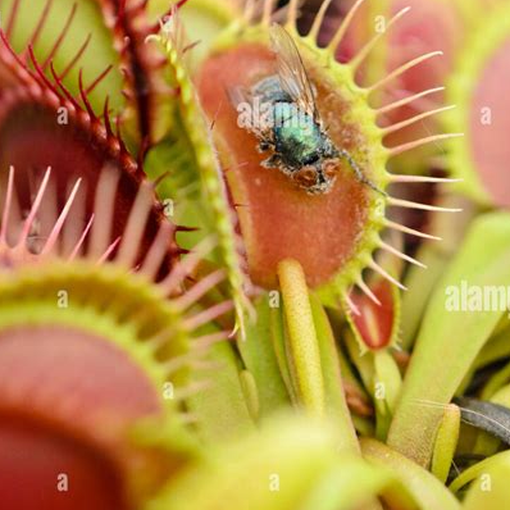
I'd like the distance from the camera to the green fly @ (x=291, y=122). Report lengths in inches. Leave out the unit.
3.6
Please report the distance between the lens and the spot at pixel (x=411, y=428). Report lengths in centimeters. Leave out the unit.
9.3
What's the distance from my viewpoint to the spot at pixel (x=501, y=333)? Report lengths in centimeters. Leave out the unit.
10.0
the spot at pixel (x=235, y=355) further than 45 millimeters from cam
Yes.
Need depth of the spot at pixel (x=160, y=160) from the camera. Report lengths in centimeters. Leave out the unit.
9.3
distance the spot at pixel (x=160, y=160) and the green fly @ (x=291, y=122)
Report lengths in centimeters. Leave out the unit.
0.8
